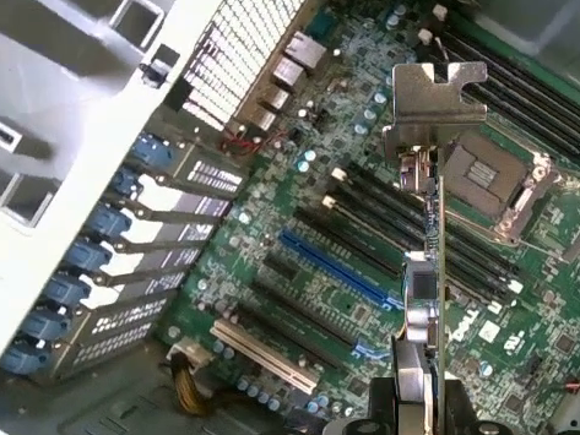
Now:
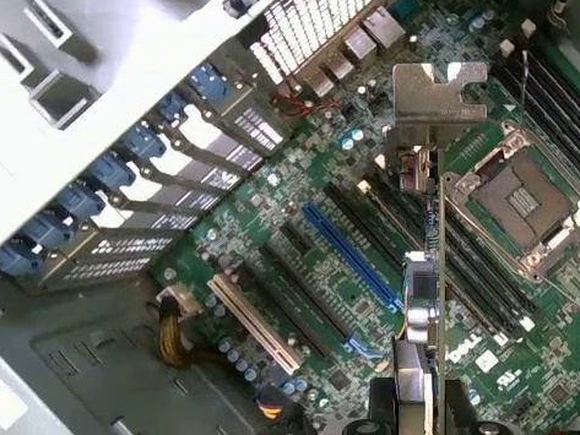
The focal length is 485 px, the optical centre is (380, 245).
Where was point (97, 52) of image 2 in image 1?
[50, 145]
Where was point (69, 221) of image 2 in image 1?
[62, 310]
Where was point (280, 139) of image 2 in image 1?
[239, 179]
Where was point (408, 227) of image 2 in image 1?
[382, 227]
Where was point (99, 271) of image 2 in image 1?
[105, 348]
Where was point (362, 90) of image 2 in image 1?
[303, 112]
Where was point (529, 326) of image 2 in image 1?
[518, 288]
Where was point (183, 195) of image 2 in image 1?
[165, 256]
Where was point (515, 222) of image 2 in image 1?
[479, 195]
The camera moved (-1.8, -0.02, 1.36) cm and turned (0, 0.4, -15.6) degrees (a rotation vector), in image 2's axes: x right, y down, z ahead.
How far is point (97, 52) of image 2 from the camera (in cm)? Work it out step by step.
In image 1: (50, 145)
Lens distortion: small
With the camera's turn undone = (50, 145) rotated by (0, -0.4, 15.6) degrees = (84, 59)
Disparity in x = 84 - 97 = -13 px
Pixels from centre = 84 - 380 = -296 px
Depth = (focal length * move right - pixels from centre * move ahead) / disparity = (485 * (-1.8) - (-296) * 1.36) / (-13) = (-873 - (-402.56)) / (-13) = -470.44 / (-13) = 36.2 cm
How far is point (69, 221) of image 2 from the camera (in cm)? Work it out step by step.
In image 1: (62, 310)
Lens distortion: small
With the camera's turn undone = (62, 310) rotated by (0, -0.4, 15.6) degrees = (51, 222)
Disparity in x = 51 - 69 = -18 px
Pixels from centre = 51 - 380 = -329 px
Depth = (focal length * move right - pixels from centre * move ahead) / disparity = (485 * (-1.8) - (-329) * 1.36) / (-18) = (-873 - (-447.44)) / (-18) = -425.56 / (-18) = 23.6 cm
